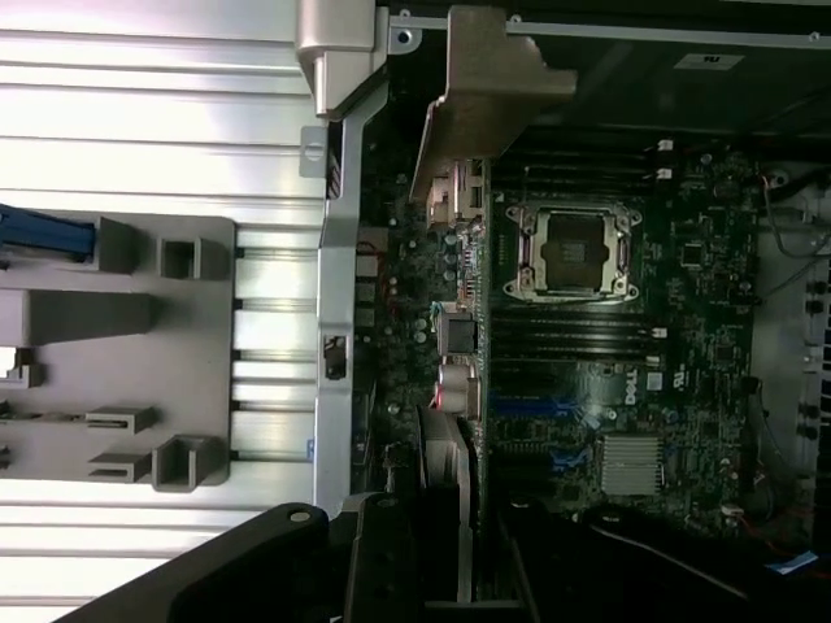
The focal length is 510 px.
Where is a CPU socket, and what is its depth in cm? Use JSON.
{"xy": [575, 245], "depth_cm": 37.6}
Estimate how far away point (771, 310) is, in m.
0.397
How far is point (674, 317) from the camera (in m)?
0.382
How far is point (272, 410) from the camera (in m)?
0.396
